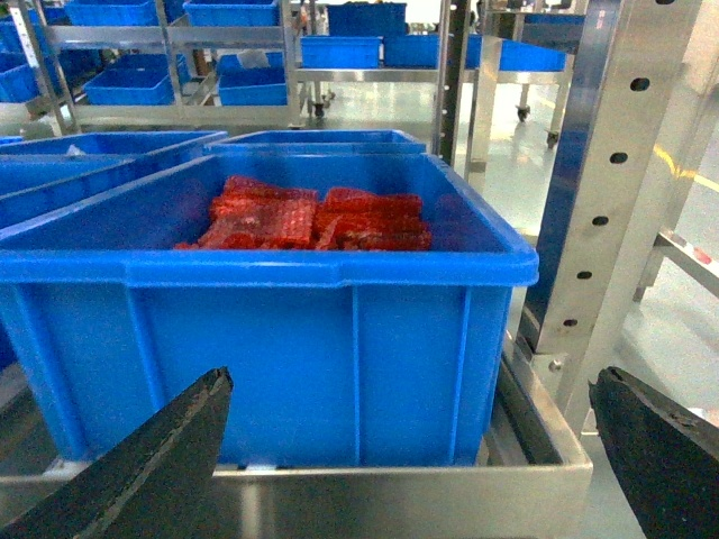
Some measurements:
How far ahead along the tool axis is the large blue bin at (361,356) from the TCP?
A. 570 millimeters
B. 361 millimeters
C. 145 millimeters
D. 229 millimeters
C.
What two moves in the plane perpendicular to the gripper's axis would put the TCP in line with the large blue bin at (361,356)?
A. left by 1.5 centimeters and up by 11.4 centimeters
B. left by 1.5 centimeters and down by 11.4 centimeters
B.
